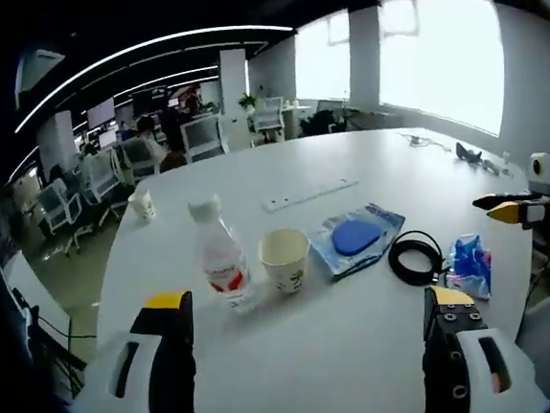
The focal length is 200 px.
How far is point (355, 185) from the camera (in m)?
0.590
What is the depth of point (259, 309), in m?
0.264
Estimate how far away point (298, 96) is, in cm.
408.3
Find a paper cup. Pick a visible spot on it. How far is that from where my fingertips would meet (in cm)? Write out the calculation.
Where the fingertips would meet: pixel (298, 284), depth ≈ 12.4 cm
Paper cup: pixel (284, 248), depth ≈ 28.9 cm
Forward = object depth - fingertip depth = 28.9 - 12.4 = 16.5 cm
Right of the fingertips ≈ -2.3 cm
Down from the fingertips ≈ 1.0 cm
Straight-line distance = sqrt(forward^2 + right^2 + down^2) = sqrt(16.5^2 + (-2.3)^2 + 1.0^2) = 16.7 cm
